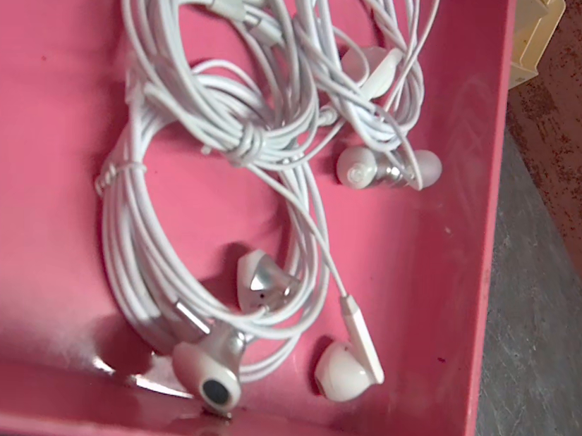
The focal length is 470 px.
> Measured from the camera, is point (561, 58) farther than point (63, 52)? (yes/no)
Yes
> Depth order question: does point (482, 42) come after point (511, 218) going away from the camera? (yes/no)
No
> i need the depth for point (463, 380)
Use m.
0.15 m
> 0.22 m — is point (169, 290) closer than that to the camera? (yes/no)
Yes
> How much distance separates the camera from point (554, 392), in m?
0.39 m
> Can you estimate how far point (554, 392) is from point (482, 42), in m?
0.30 m
